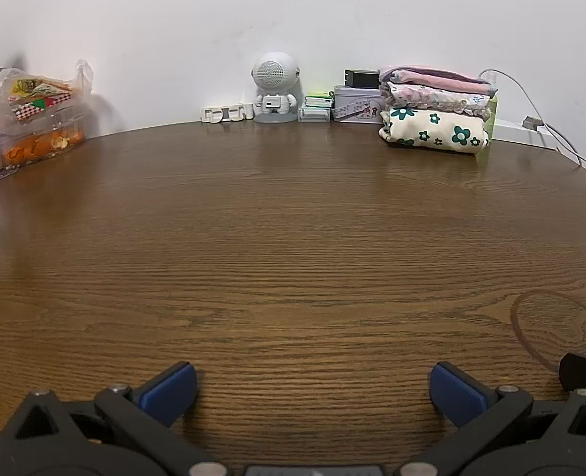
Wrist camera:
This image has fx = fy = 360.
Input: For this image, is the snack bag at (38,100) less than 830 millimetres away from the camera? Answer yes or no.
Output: yes
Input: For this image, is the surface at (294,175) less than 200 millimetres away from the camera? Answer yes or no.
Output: no
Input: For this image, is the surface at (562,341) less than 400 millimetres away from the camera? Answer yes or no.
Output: yes
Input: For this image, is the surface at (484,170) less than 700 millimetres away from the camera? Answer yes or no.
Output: yes
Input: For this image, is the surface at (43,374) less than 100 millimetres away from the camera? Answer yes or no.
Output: no
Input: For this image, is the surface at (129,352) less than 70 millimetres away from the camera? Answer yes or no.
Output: no
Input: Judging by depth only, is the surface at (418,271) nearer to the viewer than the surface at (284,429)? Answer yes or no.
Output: no
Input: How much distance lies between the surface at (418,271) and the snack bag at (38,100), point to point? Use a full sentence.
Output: A straight line from the surface at (418,271) to the snack bag at (38,100) would be 749 millimetres long.
